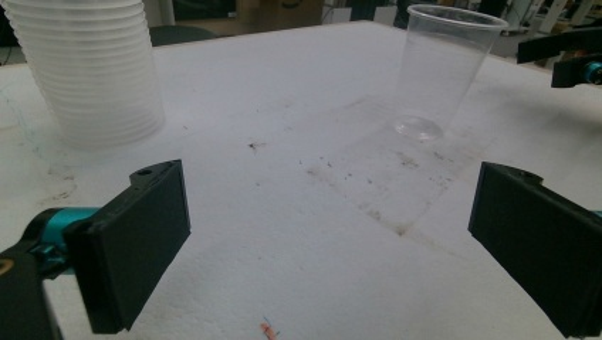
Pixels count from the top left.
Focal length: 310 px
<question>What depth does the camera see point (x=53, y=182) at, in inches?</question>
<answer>7.0 inches</answer>
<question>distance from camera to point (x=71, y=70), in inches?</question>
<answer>6.9 inches</answer>
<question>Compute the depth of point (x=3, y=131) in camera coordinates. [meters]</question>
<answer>0.214 meters</answer>
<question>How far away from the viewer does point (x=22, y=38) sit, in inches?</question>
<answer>6.8 inches</answer>
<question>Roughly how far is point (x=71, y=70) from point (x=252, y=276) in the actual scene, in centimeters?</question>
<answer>15.7 centimeters</answer>
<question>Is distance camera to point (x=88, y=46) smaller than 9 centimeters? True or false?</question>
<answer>False</answer>
